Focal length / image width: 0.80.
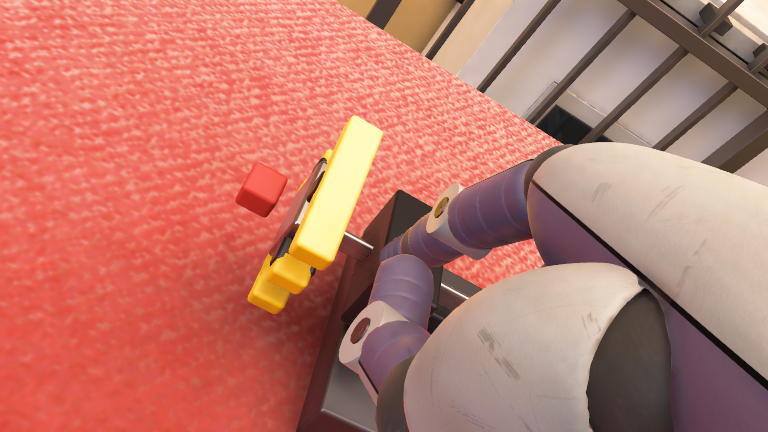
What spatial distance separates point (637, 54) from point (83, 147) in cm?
90.3

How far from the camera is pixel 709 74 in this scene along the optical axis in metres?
0.993

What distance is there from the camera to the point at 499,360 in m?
0.087

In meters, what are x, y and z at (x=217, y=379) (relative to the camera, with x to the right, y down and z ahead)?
(-0.076, 0.074, 0.281)

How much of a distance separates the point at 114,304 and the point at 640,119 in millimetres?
989

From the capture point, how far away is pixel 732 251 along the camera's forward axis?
0.235 ft

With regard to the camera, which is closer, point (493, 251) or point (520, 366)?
point (520, 366)

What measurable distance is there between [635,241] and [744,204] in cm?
1.4

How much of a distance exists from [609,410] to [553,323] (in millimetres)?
13

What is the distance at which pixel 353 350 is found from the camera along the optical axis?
0.153 metres

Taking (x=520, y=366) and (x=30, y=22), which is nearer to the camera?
(x=520, y=366)

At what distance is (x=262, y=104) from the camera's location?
0.418m

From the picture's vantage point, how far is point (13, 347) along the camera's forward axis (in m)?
0.246

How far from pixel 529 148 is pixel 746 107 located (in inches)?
25.57

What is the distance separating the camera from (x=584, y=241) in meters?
0.098

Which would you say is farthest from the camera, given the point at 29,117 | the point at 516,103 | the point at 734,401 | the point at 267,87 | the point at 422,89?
the point at 516,103

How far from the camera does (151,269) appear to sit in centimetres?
29.8

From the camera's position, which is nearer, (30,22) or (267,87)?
(30,22)

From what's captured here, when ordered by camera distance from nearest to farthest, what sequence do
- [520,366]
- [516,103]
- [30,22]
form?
[520,366] < [30,22] < [516,103]

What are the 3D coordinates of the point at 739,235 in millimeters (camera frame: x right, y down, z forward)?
(42, 2, 73)

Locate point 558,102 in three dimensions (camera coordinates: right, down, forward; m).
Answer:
(0.300, -0.195, 1.063)

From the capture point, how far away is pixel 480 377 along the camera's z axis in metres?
0.090

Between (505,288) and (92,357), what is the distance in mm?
222
